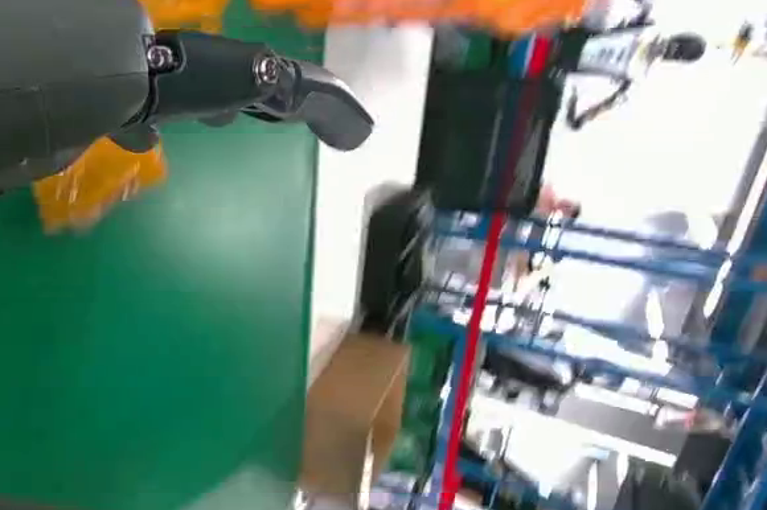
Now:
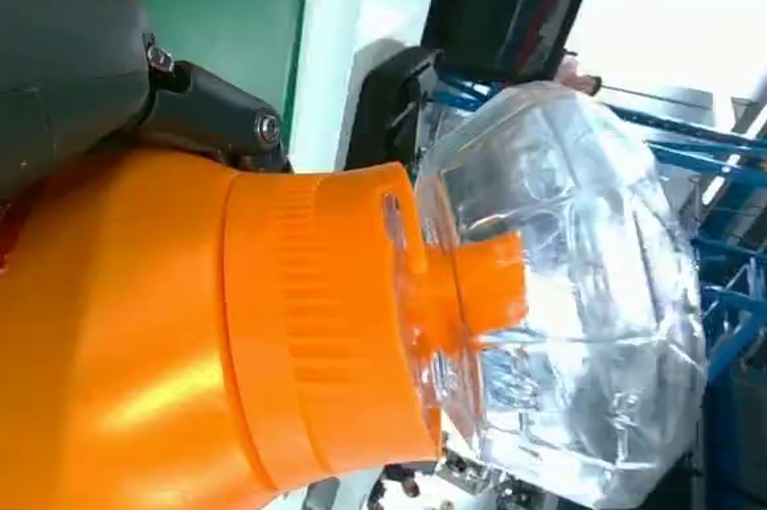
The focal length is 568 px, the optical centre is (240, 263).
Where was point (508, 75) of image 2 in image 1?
[495, 204]
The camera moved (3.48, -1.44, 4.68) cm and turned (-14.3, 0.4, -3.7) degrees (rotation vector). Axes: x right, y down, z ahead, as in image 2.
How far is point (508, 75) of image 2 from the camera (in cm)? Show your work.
In image 1: (495, 204)
Lens distortion: small
With the camera's turn undone = (495, 204) rotated by (14.3, -0.4, 3.7) degrees = (513, 72)
Shift in x = 513 - 508 = 5 px, too small to triangulate
Depth by eye ≈ 170.5 cm
